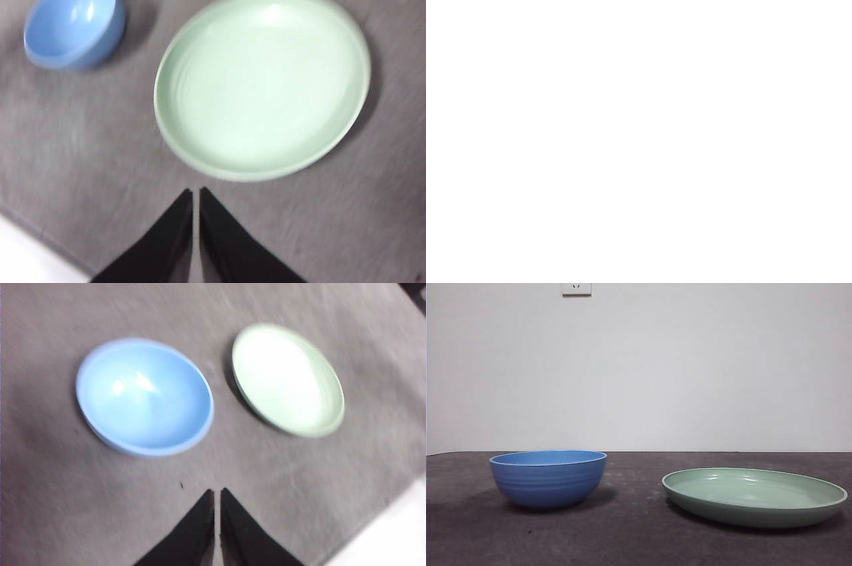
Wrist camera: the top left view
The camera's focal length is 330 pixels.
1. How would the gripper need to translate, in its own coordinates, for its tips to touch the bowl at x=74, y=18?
16.5cm left, 3.3cm up, 38.1cm forward
